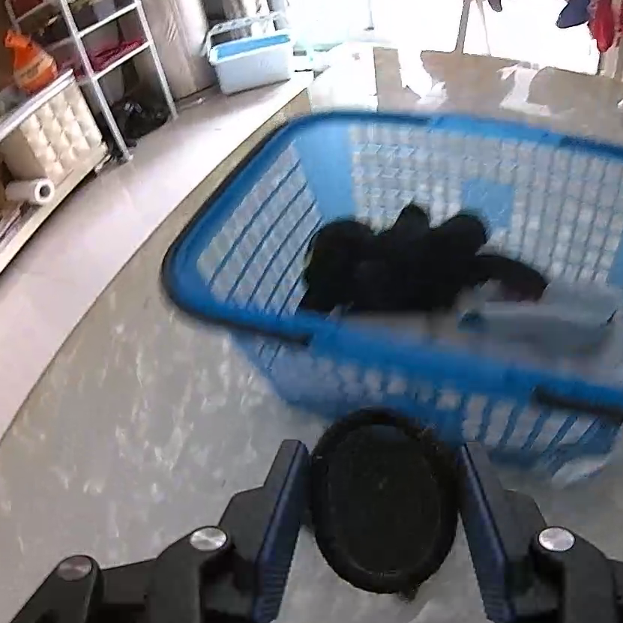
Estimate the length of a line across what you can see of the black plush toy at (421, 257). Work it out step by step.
Actual size ~ 12.3 cm
Opposite edges: (307, 259), (506, 256)
Size in pixels = sqrt((506 - 307)**2 + (259 - 256)**2) = 199 px
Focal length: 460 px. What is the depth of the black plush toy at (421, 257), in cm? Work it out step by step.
Distance from the camera = focal length * actual size / size in pixels = 460 * 12.3 / 199 = 28.4 cm
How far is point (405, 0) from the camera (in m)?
1.546
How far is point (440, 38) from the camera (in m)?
1.646
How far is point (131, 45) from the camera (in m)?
1.264
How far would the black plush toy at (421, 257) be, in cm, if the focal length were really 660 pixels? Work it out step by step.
Distance from the camera = focal length * actual size / size in pixels = 660 * 12.3 / 199 = 40.8 cm
